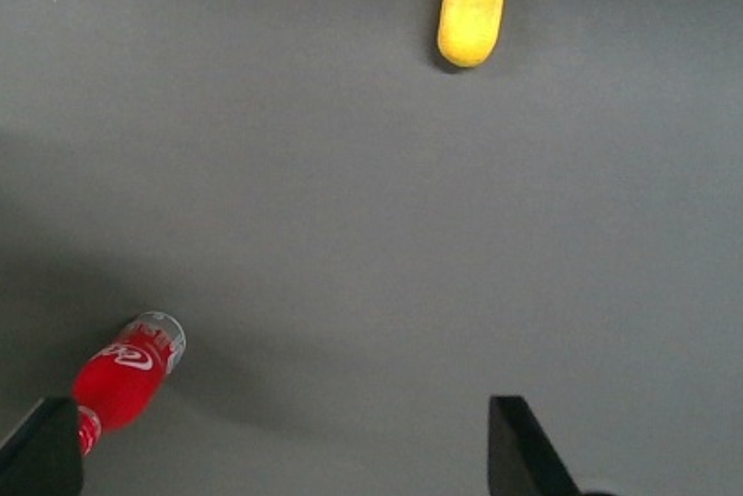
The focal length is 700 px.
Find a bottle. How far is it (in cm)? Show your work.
Location: (118, 383)
Edge pixels: (96, 354), (145, 404)
Size in pixels = √((145 - 96)² + (404 - 354)²) = 70 px
Actual size ≈ 5.0 cm
Distance from the camera = focal length · actual size / size in pixels = 700 · 5.0 / 70 = 50.0 cm
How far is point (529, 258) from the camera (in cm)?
58.7
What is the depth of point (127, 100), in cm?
58.6
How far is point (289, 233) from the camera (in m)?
0.59
